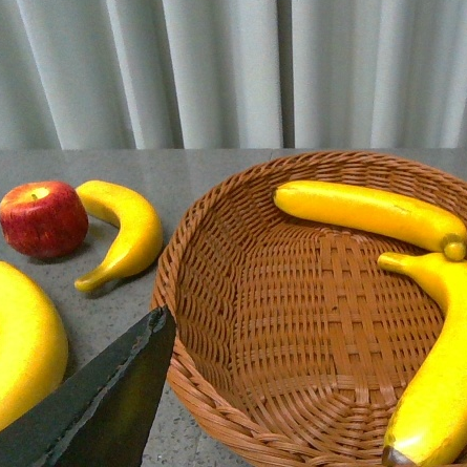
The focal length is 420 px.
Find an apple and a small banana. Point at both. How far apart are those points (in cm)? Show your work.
Apple: at (42, 214), depth ~ 36.0 cm
Small banana: at (408, 219), depth ~ 35.3 cm
Gap across the image ~ 31.5 cm
Depth gap = 36.0 - 35.3 = 0.7 cm
Total distance = sqrt(gap across the image**2 + depth gap**2) = sqrt(31.5**2 + 0.7**2) = 31.5 cm
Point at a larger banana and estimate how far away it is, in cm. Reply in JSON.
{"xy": [26, 366], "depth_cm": 23.3}
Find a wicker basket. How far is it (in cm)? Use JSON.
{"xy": [301, 345], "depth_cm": 28.4}
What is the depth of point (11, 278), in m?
0.309
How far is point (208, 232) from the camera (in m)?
0.333
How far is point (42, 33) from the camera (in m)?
0.568
